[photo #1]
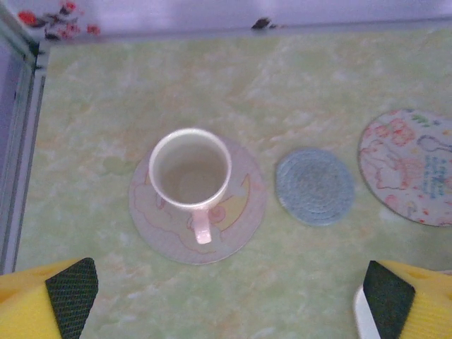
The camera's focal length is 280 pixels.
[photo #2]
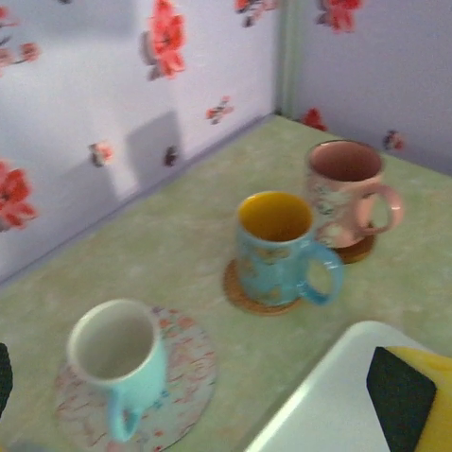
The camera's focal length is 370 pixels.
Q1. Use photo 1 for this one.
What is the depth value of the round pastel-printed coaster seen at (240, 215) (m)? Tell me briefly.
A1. 0.362m, roughly.

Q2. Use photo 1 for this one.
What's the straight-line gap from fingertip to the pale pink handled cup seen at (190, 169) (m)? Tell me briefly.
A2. About 0.288m from the pale pink handled cup seen at (190, 169).

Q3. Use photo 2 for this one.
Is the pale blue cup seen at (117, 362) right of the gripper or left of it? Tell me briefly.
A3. That's left.

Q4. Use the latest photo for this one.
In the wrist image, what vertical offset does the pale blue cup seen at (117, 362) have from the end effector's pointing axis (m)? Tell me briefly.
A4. Just 0.271m down.

